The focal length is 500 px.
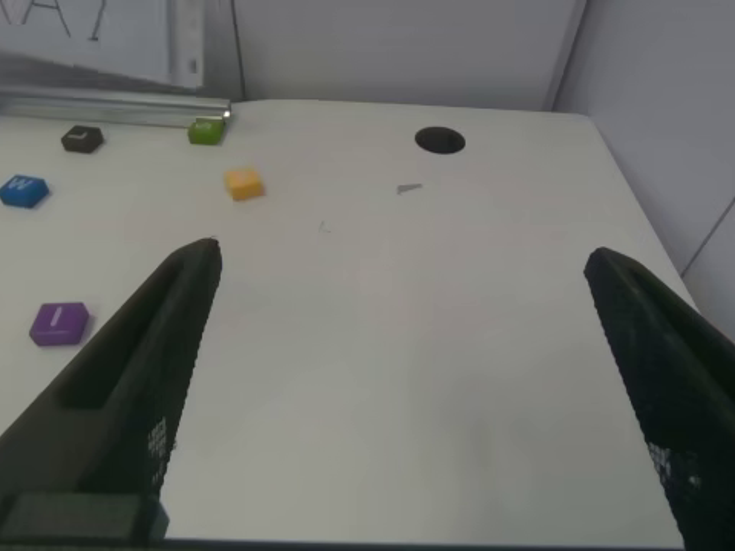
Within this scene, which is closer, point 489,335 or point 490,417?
point 490,417

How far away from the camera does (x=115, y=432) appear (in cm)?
7.3

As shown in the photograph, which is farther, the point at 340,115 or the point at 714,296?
the point at 340,115

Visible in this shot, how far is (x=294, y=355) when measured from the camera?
0.367 meters

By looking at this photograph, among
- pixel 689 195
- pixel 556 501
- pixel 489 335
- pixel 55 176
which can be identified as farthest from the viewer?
pixel 55 176

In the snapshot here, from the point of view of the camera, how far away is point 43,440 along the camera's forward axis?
70mm

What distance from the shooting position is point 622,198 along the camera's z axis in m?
0.523

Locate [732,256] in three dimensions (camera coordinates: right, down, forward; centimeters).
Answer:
(30.7, -1.6, 41.7)

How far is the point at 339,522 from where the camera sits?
0.287 meters

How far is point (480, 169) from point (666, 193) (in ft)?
0.615

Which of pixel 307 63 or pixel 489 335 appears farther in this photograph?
pixel 307 63

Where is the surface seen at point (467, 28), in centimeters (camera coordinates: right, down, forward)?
(12.3, -30.3, 61.1)

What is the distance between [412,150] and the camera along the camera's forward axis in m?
0.566

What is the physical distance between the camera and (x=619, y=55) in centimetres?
58.1

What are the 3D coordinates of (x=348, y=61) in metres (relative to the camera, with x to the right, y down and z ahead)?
(-0.024, -0.269, 0.628)

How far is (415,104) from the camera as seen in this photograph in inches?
26.34

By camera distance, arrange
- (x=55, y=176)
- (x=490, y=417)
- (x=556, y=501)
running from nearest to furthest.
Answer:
1. (x=556, y=501)
2. (x=490, y=417)
3. (x=55, y=176)

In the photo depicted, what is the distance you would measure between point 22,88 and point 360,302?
1.628 feet

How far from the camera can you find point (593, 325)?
40.2cm

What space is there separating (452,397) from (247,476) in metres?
0.146

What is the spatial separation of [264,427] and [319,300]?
4.55 inches

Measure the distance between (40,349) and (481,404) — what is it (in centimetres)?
32.1

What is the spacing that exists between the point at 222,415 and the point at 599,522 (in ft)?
0.802
